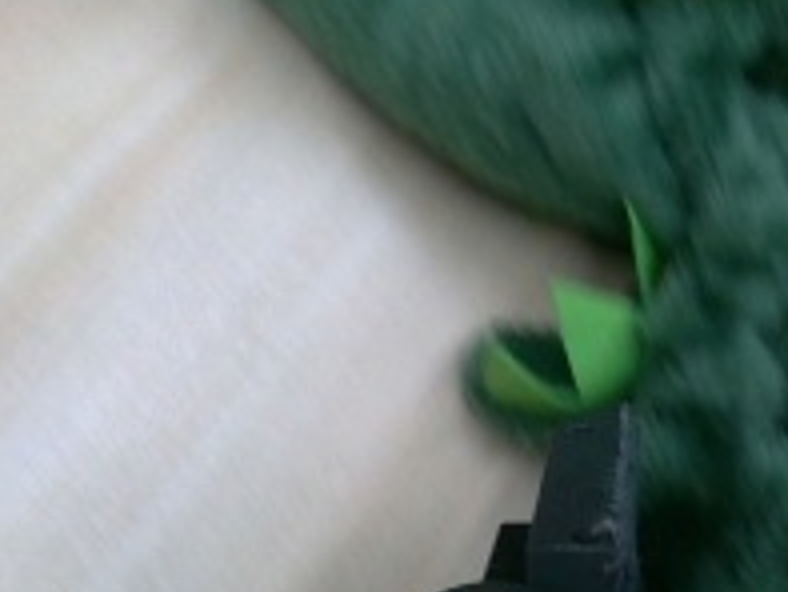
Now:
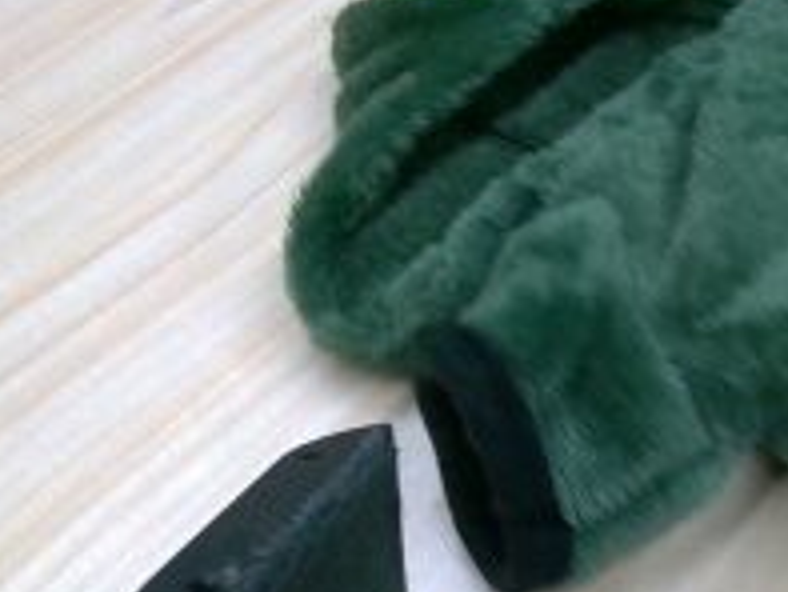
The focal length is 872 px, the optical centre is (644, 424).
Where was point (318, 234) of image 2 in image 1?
out of view
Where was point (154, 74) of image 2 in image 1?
out of view
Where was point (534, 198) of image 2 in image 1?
out of view
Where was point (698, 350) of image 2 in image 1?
out of view
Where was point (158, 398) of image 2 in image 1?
out of view
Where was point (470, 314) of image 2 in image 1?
out of view
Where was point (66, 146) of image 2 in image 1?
out of view
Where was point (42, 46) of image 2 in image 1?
out of view
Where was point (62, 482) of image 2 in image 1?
out of view
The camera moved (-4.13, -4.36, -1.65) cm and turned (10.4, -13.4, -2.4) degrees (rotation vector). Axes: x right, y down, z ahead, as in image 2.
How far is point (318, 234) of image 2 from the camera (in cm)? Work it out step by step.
Same point in image 1: out of view, so can't triangulate
Depth by eye ≈ 18.4 cm
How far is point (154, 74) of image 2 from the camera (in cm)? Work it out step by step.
Same point in image 1: out of view, so can't triangulate
Depth by eye ≈ 23.7 cm
